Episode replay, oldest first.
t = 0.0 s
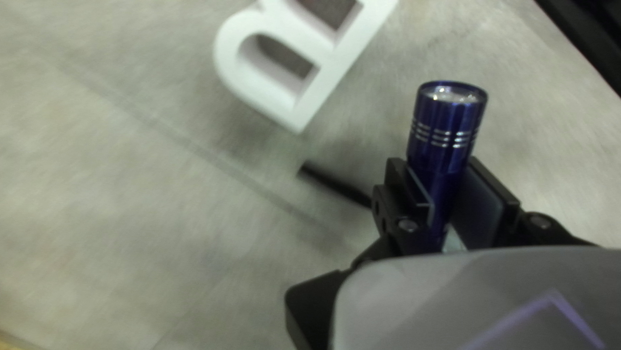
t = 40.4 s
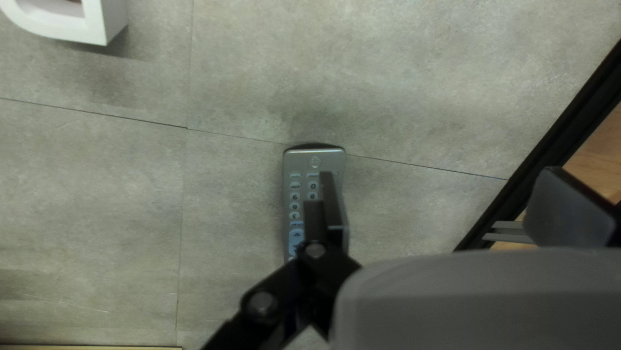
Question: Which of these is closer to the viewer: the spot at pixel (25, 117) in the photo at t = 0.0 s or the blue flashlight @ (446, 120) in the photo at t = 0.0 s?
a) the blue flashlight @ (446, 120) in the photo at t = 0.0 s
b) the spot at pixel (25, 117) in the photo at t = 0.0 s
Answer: a

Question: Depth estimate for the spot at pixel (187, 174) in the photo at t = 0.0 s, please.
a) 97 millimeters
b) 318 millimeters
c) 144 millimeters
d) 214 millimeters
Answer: d

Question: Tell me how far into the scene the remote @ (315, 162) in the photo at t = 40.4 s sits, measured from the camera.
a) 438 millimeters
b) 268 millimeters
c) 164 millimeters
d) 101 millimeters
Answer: b

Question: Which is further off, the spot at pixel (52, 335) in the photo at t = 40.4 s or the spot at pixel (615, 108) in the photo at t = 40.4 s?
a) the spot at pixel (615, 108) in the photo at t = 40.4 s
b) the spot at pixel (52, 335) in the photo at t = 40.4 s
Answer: b

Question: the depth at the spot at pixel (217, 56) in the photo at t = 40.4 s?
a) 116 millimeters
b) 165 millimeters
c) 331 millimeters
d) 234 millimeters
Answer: d

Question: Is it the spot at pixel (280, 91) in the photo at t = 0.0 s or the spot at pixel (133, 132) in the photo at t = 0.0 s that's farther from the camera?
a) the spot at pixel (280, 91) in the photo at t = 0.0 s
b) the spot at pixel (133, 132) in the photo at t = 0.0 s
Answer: b

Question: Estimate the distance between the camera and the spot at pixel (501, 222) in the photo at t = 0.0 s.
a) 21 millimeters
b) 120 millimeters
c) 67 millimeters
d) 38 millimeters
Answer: b

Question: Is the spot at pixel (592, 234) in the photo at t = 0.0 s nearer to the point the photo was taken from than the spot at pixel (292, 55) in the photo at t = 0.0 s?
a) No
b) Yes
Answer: a

